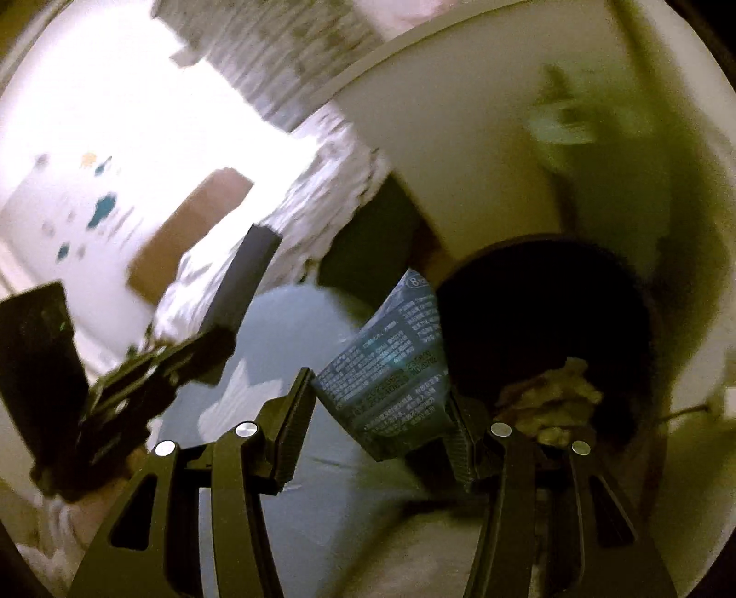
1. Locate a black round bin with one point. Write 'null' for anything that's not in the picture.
[542, 313]
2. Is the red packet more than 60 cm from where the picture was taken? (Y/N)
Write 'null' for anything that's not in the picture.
null
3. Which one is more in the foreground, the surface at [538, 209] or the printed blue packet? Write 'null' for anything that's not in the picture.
printed blue packet
